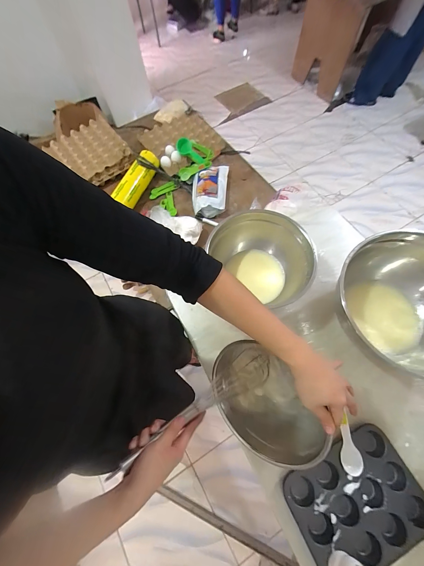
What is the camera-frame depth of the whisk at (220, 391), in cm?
42.1
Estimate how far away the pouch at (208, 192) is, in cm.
89.8
